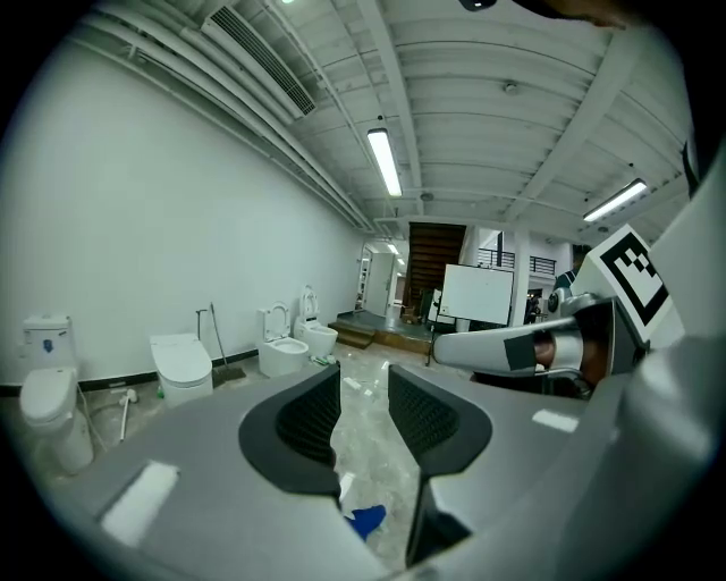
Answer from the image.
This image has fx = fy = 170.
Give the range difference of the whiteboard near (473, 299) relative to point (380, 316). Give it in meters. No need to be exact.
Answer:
-2.4
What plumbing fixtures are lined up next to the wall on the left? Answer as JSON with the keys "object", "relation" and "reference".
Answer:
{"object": "toilets", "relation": "next to", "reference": "left wall"}
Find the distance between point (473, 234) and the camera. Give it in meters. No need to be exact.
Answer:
3.1
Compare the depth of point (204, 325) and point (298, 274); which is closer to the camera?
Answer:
point (204, 325)
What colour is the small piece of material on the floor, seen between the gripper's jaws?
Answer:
Blue
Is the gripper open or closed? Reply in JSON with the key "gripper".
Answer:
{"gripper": "open"}
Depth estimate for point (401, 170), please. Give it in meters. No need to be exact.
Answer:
2.2
